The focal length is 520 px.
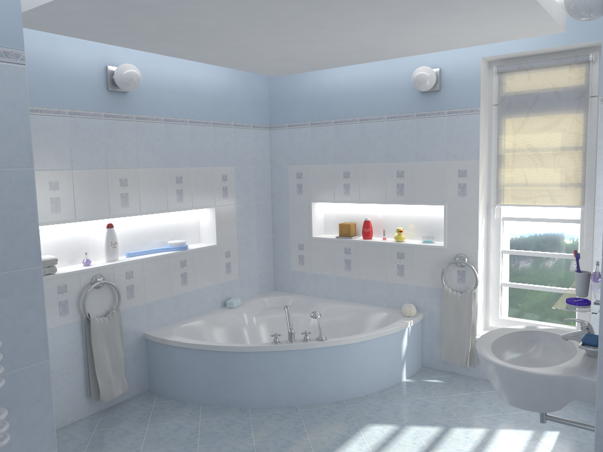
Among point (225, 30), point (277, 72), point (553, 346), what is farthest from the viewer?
point (277, 72)

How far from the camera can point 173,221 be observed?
4.31 metres

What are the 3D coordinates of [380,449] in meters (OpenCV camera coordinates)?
(0.46, 1.30, 3.04)

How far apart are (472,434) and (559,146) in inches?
80.6

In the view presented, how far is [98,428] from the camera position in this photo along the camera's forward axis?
133 inches

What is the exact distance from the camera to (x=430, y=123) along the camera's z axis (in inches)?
159

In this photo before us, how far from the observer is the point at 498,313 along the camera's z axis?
406 cm

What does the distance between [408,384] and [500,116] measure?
212 centimetres

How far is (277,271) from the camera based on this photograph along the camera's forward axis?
16.7 feet

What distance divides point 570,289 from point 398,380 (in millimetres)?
2025

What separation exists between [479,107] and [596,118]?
2.50ft

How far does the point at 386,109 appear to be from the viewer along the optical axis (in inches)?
167

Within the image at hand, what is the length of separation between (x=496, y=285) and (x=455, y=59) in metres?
1.75

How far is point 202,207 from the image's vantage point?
4.30 m

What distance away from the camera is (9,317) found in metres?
1.71

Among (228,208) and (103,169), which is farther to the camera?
(228,208)

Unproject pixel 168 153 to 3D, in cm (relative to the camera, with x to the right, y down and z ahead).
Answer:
(-102, -56, 399)

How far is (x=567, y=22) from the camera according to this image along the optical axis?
11.2ft

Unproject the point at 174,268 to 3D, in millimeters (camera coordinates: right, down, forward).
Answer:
(-996, 330, 4098)

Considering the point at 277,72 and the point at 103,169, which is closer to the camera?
the point at 103,169

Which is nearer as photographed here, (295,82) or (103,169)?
(103,169)

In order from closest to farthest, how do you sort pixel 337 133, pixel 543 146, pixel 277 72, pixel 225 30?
pixel 225 30
pixel 543 146
pixel 277 72
pixel 337 133

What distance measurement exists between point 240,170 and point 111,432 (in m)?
2.35
